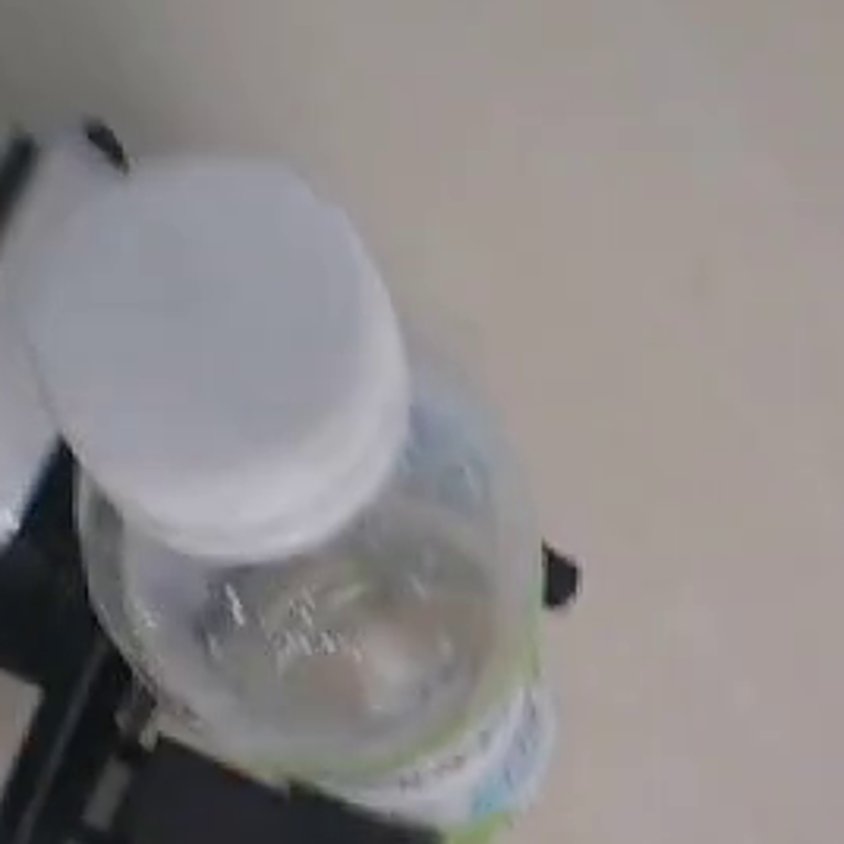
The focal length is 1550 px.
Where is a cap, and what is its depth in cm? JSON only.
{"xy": [215, 357], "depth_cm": 16.2}
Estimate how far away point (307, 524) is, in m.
0.163
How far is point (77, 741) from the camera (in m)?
0.307
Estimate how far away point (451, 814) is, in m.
0.282
